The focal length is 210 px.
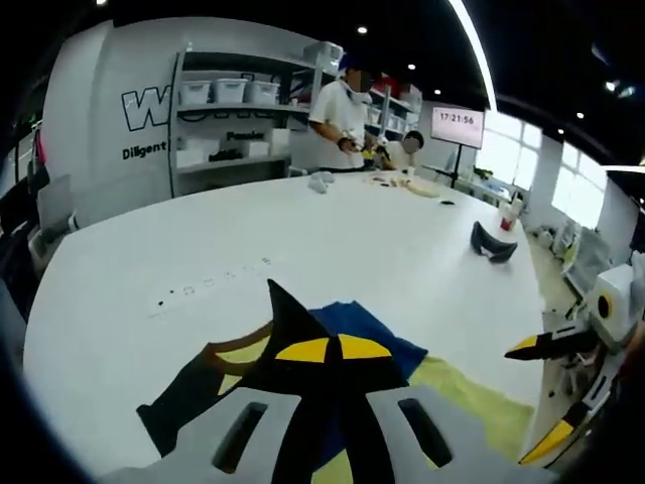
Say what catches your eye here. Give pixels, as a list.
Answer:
- dark cloth (292, 328)

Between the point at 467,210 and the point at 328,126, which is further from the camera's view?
the point at 328,126

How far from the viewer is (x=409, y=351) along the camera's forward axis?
250 mm

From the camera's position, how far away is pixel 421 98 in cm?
427.7

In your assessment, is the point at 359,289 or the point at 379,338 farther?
the point at 359,289

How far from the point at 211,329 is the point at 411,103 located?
531.9 centimetres

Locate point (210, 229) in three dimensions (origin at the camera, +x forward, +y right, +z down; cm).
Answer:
(51.2, -31.4, -3.3)

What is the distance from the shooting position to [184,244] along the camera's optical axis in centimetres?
43.3

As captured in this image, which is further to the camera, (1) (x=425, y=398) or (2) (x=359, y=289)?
(2) (x=359, y=289)

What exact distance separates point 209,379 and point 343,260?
345mm

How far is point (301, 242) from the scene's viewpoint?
0.506 metres

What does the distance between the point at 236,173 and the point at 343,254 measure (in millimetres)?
2373

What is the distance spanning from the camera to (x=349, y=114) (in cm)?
122.6

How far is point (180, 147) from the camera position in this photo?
1567mm

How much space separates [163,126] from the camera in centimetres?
153.5

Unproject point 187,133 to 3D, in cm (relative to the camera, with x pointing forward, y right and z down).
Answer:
(178.5, -155.5, -120.4)

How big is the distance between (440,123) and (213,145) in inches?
91.51

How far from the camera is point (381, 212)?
2.491 feet
